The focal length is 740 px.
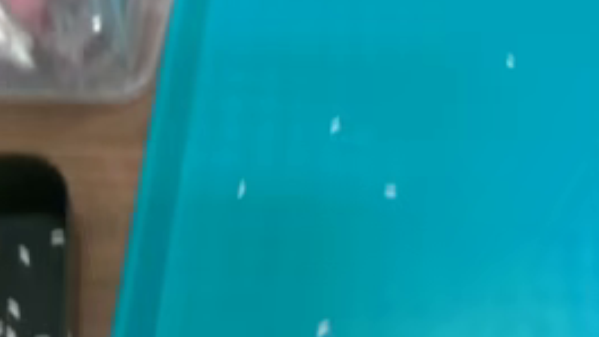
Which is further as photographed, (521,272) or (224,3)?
(224,3)

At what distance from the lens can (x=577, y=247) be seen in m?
0.360

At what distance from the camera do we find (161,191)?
0.375 meters

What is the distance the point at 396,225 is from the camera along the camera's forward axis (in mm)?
369

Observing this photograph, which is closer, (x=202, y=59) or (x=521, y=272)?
(x=521, y=272)

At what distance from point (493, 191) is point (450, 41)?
0.099m

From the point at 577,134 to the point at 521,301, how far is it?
109 millimetres

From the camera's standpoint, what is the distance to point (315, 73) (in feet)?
1.368

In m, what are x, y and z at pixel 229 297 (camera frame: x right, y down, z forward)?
(-0.032, 0.061, 0.353)

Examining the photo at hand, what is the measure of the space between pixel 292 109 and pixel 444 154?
0.084 m

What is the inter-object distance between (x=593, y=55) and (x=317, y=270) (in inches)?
8.36

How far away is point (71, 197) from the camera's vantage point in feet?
1.267

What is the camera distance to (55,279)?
362mm

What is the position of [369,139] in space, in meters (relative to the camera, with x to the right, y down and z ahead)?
(0.038, -0.015, 0.395)

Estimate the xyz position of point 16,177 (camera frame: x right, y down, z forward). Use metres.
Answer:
(-0.124, 0.006, 0.363)

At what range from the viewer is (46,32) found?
37.2cm

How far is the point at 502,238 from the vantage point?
1.192 feet

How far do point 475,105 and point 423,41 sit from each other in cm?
5.0

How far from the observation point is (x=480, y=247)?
36.2 cm

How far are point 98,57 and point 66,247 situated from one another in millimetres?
94
